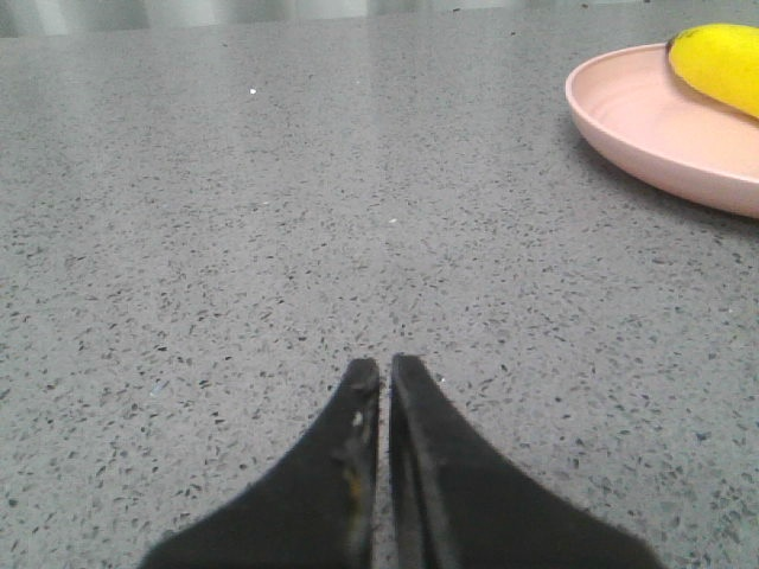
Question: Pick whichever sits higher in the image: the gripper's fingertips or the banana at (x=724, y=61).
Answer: the banana at (x=724, y=61)

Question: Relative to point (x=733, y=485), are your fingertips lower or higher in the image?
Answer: higher

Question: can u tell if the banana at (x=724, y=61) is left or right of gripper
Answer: right

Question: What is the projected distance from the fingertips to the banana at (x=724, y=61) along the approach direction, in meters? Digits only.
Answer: 0.241

